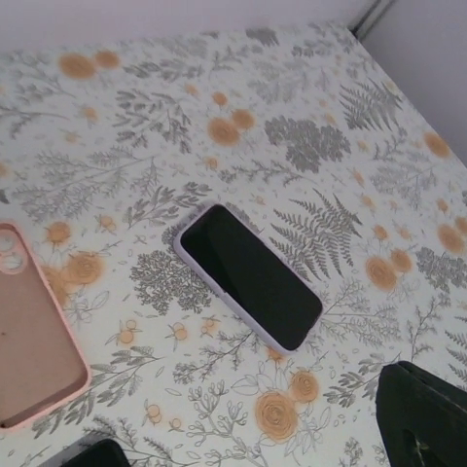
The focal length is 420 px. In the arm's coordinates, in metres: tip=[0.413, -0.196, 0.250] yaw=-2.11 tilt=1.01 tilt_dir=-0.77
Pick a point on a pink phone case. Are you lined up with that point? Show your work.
Pink phone case: at (0, 310)
Spot straight below the gripper: (68, 450)
Offset right in the picture ≈ -0.063 m
Offset up in the picture ≈ 0.093 m
Picture right, in the arm's axes = (cos(yaw), sin(yaw)) = (cos(-2.11), sin(-2.11)) = (-0.513, -0.858)
Picture up, in the arm's axes = (-sin(yaw), cos(yaw)) = (0.858, -0.513)
Move = offset right × picture right + offset up × picture up = -0.063 × (-0.513, -0.858) + 0.093 × (0.858, -0.513) = (0.112, 0.006) m
Goal = tip + move = (0.413, -0.196) + (0.112, 0.006) = (0.525, -0.190) m
Distance to move = √(0.112² + 0.006²) = 0.112 m
Lined up (within 0.02 m)? 0.112 ≥ 0.02, so no
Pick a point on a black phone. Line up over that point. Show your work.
Black phone: at (255, 282)
Spot straight below the gripper: (68, 450)
Offset right in the picture ≈ 0.153 m
Offset up in the picture ≈ 0.142 m
Picture right, in the arm's axes = (cos(yaw), sin(yaw)) = (cos(-2.11), sin(-2.11)) = (-0.513, -0.858)
Picture up, in the arm's axes = (-sin(yaw), cos(yaw)) = (0.858, -0.513)
Move = offset right × picture right + offset up × picture up = 0.153 × (-0.513, -0.858) + 0.142 × (0.858, -0.513) = (0.043, -0.204) m
Goal = tip + move = (0.413, -0.196) + (0.043, -0.204) = (0.456, -0.400) m
Distance to move = √(0.043² + (-0.204)²) = 0.208 m
Lined up before the move (within 0.02 m)? 0.208 ≥ 0.02, so no
